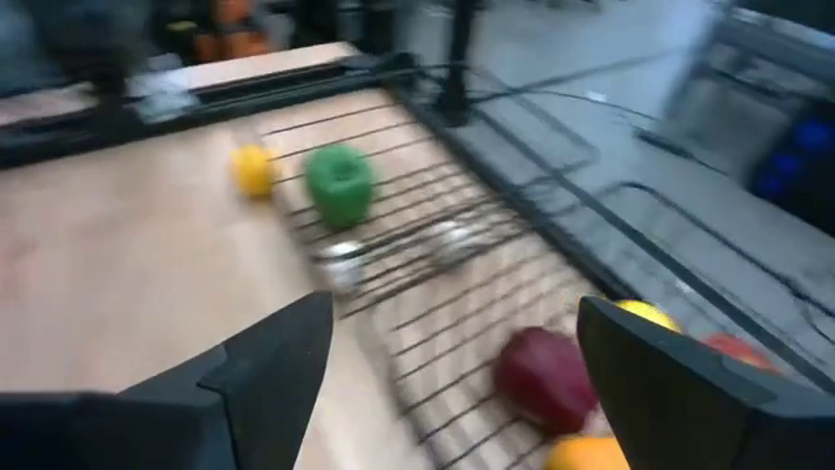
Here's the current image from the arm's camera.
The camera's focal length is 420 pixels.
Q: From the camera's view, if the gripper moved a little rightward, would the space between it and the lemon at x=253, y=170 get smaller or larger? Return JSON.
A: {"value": "larger"}
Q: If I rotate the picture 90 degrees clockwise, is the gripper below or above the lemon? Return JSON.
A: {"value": "below"}
